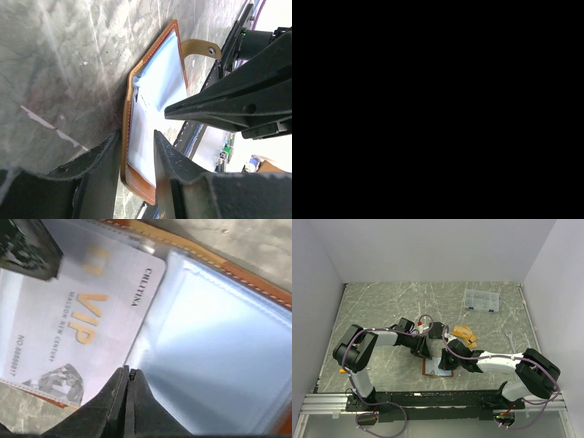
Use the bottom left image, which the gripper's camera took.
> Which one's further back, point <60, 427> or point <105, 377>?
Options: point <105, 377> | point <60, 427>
point <105, 377>
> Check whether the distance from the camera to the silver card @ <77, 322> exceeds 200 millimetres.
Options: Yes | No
No
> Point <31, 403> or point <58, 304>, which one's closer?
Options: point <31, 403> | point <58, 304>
point <58, 304>
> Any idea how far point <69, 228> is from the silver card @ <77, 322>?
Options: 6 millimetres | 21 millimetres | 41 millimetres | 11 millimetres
41 millimetres
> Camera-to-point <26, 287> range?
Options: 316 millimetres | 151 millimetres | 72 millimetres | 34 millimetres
151 millimetres
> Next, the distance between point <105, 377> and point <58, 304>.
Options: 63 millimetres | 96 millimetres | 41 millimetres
41 millimetres
